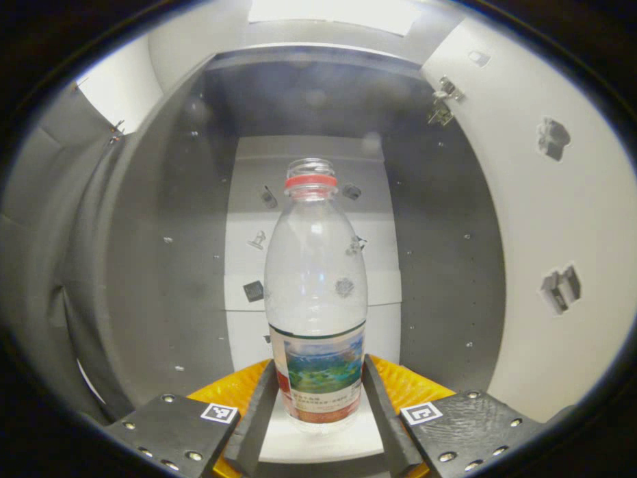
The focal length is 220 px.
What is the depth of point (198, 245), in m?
0.292
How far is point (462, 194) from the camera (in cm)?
24.8
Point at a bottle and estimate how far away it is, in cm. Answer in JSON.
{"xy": [315, 300], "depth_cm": 10.4}
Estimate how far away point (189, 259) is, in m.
0.259
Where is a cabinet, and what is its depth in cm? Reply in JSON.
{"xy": [159, 273], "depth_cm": 18.1}
